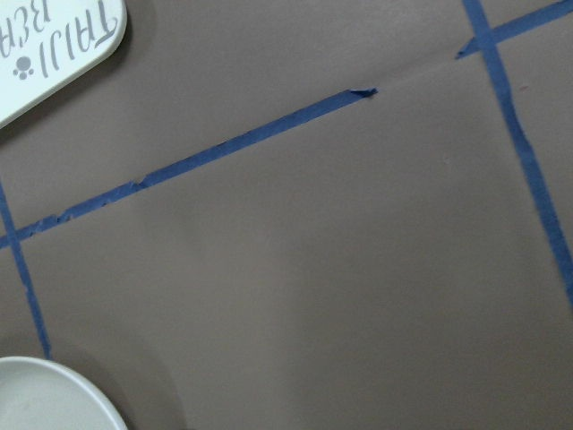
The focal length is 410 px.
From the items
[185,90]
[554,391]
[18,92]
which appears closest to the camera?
[554,391]

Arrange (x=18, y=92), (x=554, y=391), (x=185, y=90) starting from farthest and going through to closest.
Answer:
(x=18, y=92) > (x=185, y=90) > (x=554, y=391)

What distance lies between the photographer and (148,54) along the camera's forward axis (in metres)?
0.321

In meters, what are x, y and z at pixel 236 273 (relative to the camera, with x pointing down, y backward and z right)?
(0.045, -0.312, -0.038)

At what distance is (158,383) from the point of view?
13.00 inches

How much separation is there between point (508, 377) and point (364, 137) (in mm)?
185

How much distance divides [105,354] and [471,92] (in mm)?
340

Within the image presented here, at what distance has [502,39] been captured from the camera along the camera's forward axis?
26.4 cm

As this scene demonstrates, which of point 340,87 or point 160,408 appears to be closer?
point 340,87

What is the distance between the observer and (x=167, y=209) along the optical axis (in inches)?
12.70

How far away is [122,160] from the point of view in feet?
1.083

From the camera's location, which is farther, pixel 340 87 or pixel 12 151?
pixel 12 151

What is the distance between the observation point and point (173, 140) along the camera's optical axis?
31.9cm

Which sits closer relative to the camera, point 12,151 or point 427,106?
point 427,106

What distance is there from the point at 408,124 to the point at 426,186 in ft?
0.142

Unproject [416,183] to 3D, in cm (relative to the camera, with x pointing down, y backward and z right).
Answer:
(-2.1, -27.9, 8.7)

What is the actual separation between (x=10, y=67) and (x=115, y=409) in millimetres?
294

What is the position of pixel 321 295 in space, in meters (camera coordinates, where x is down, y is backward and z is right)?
(0.059, -0.297, 0.025)

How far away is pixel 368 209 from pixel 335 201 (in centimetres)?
2.4

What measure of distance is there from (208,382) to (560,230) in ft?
0.882

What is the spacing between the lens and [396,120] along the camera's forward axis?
28.0 cm

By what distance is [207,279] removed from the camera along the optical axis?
0.317 metres

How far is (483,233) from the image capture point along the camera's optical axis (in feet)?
0.888
